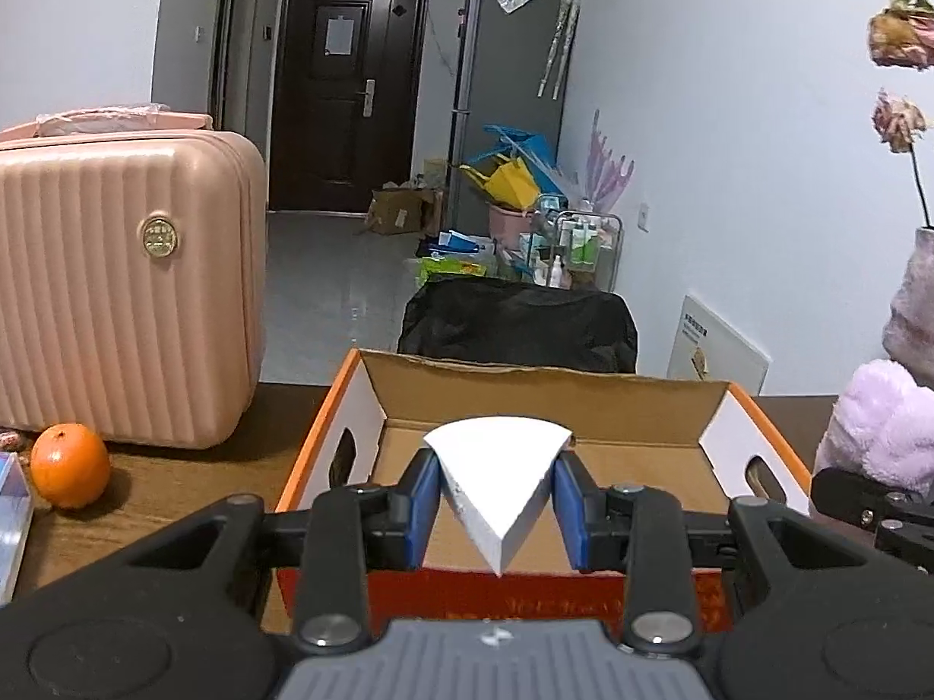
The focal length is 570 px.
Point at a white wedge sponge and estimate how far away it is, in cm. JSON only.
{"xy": [495, 462], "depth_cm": 14.3}
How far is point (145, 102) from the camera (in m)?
2.035
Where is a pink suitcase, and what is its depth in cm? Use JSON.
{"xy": [93, 273], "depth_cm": 31.5}
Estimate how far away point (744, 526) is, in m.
0.086
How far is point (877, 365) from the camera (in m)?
0.181
